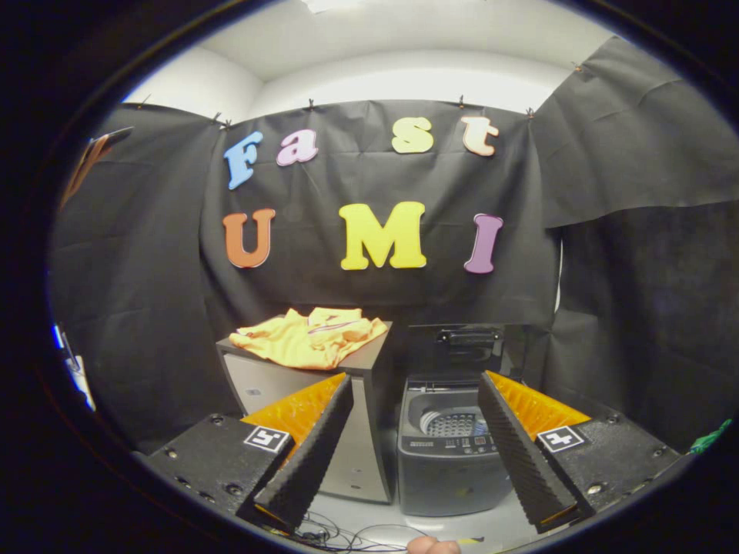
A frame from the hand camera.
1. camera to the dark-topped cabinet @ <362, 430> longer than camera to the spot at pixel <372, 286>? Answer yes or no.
no
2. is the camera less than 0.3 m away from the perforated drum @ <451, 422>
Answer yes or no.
no
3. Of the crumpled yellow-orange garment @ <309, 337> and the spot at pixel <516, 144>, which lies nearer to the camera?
crumpled yellow-orange garment @ <309, 337>
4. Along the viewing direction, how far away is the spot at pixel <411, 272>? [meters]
1.033
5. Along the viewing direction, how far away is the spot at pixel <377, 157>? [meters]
0.987
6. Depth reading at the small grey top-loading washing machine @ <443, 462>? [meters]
0.383
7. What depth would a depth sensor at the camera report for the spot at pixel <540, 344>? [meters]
0.847
